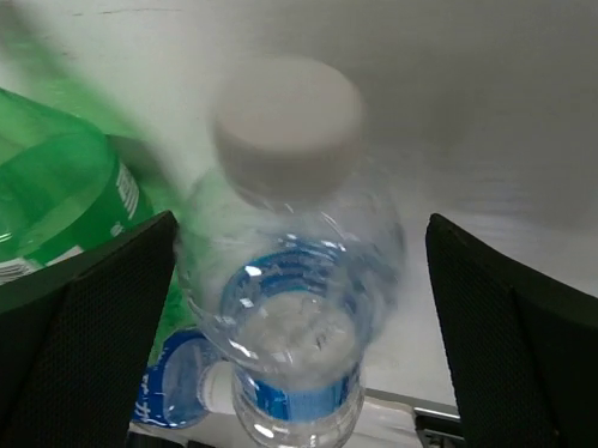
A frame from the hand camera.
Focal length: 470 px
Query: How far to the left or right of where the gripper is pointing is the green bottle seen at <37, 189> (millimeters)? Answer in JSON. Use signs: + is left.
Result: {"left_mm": 86}
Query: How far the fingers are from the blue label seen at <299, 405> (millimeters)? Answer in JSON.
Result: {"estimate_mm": 75}
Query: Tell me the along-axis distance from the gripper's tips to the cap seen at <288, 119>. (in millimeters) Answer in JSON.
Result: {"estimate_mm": 22}
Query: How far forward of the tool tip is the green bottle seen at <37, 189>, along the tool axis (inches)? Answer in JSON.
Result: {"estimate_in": 0.3}
